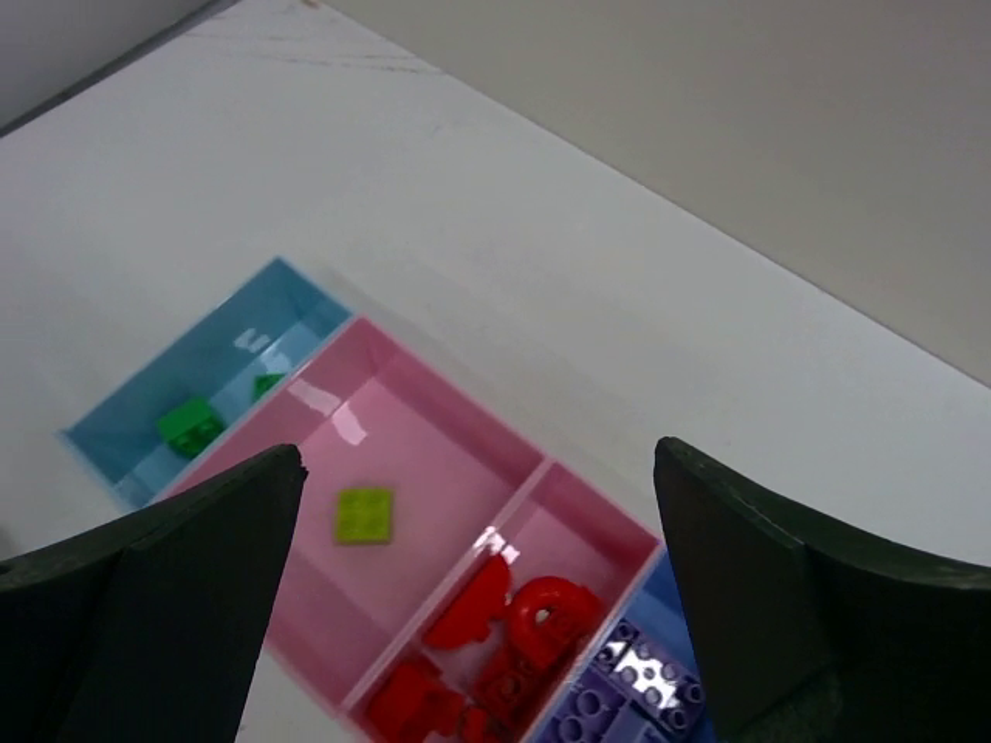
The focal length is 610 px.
From which side should air be blown at the blue container seen at [276, 318] to move it away from the photo's middle, left or right?
Right
In a per-half count of items, which half's total, left or right, does the blue container seen at [276, 318] add to?
Left
